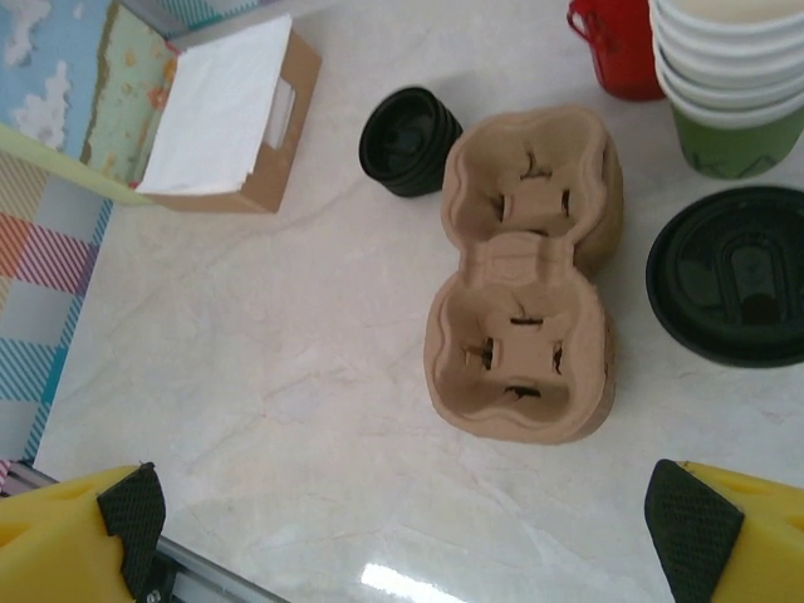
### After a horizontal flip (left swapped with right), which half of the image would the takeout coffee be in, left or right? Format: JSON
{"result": "left"}

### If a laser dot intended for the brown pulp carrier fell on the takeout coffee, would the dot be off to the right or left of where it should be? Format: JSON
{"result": "right"}

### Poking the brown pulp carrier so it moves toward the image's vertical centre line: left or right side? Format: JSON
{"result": "right"}

